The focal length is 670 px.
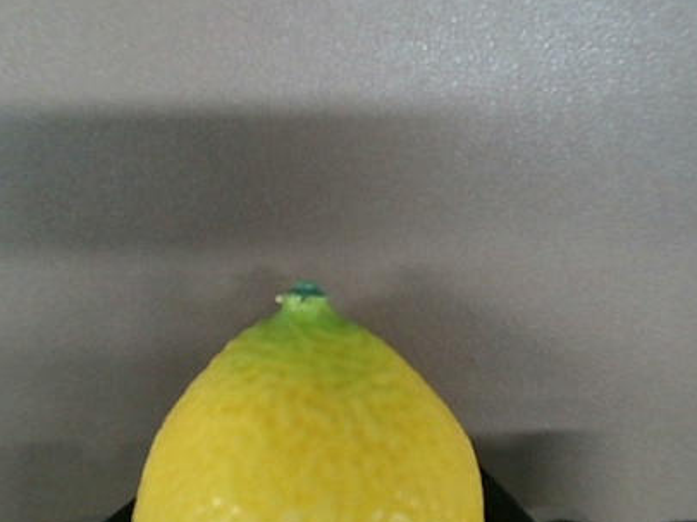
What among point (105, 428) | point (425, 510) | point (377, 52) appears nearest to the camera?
point (425, 510)

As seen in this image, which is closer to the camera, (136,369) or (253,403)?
(253,403)

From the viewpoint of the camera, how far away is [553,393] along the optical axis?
146 mm

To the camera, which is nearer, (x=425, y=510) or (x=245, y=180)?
(x=425, y=510)

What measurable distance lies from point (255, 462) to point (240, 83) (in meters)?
0.07

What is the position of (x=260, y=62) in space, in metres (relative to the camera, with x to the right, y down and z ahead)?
(-0.018, -0.040, 0.132)

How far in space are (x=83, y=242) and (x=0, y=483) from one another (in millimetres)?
60

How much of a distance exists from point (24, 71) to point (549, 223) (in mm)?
112

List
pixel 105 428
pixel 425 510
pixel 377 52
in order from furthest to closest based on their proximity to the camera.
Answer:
pixel 105 428 > pixel 377 52 > pixel 425 510

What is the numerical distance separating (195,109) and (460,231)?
60mm

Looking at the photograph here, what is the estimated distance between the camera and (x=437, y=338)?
0.473 feet

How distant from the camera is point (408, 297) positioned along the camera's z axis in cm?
14.2

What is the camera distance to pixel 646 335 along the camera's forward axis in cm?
14.3

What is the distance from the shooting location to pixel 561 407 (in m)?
0.15

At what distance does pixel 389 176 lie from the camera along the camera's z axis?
0.14m

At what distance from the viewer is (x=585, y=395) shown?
5.75 inches

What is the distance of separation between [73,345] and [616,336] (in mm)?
117

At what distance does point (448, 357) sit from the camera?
0.14 metres

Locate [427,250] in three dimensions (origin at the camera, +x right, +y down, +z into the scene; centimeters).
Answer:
(1.7, -0.2, 14.0)

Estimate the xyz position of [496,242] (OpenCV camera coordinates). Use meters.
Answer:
(0.031, -0.004, 0.139)

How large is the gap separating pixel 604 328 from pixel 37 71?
0.425ft

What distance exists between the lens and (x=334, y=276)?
5.58 inches

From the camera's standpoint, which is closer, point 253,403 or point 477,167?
point 253,403
